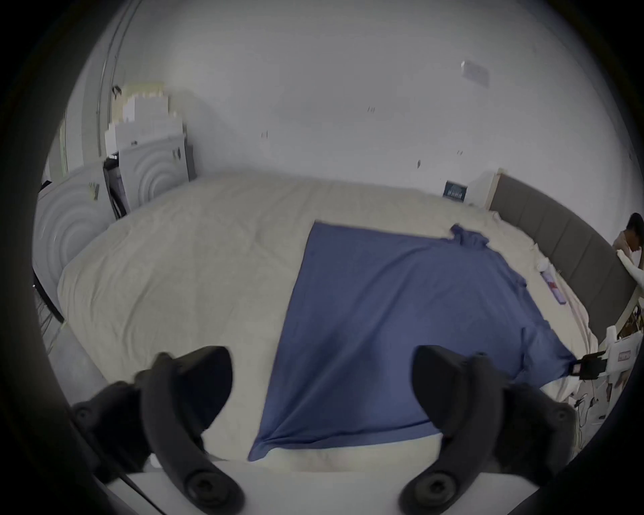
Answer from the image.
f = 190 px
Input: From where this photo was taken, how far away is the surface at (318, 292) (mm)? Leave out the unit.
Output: 328
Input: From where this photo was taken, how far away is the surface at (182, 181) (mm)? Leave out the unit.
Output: 1019
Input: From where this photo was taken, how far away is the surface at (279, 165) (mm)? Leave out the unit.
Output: 1119
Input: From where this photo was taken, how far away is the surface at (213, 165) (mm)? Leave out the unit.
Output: 1151
